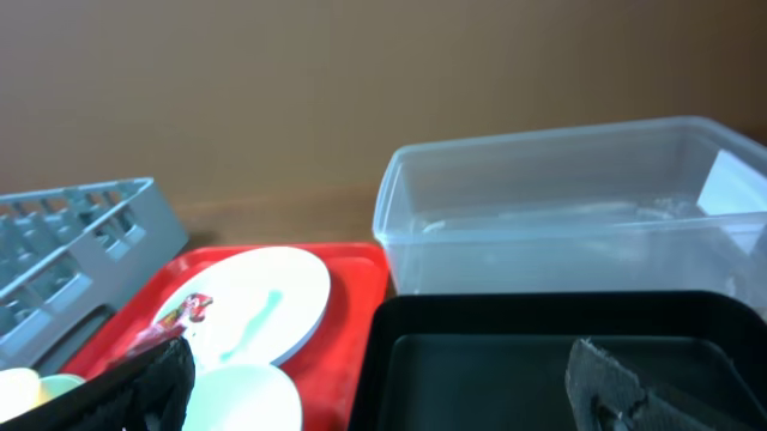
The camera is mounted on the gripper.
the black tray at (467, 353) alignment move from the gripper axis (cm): 7.2 right and 16.8 down
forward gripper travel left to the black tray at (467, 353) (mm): 174
